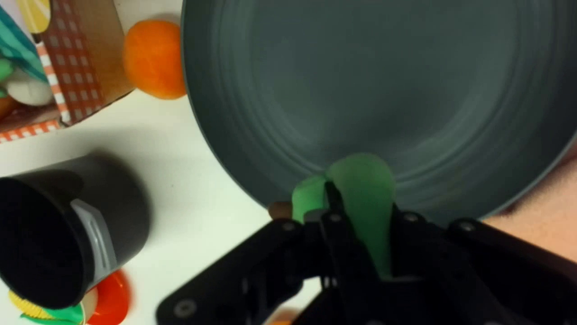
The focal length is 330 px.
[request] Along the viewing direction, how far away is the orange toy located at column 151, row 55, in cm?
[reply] About 23.1 cm.
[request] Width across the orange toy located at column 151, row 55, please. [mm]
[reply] I'd say 42 mm.
